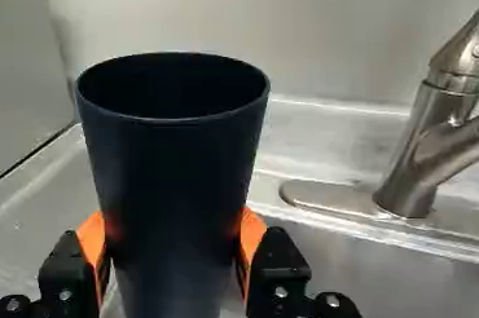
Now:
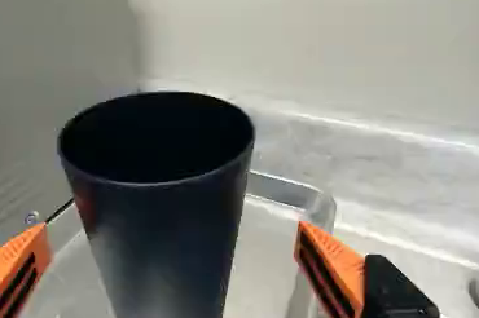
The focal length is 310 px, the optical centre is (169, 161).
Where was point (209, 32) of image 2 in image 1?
[114, 34]
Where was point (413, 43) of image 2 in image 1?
[239, 36]
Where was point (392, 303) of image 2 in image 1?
on the gripper
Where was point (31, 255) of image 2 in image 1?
on the gripper
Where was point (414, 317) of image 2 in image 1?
on the gripper
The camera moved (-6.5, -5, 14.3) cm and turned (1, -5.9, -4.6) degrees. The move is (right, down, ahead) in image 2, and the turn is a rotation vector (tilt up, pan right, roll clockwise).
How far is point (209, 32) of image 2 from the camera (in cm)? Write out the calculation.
In image 1: (114, 34)
Lens distortion: small
Without the rotation = (114, 34) rotated by (-1, 5.9, 4.6) degrees = (157, 39)
Parallax in x = 157 - 209 = -52 px
Pixels from centre = 157 - 169 = -12 px
Depth = (focal length * move right - pixels from centre * move ahead) / parallax = (310 * (-6.5) - (-12) * 14.3) / (-52) = (-2015 - (-171.6)) / (-52) = -1843.4 / (-52) = 35.5 cm
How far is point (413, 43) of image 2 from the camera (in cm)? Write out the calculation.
In image 1: (239, 36)
Lens distortion: small
Without the rotation = (239, 36) rotated by (-1, 5.9, 4.6) degrees = (283, 46)
Parallax in x = 283 - 413 = -130 px
Pixels from centre = 283 - 169 = 114 px
Depth = (focal length * move right - pixels from centre * move ahead) / parallax = (310 * (-6.5) - 114 * 14.3) / (-130) = (-2015 - 1630.2) / (-130) = -3645.2 / (-130) = 28.0 cm
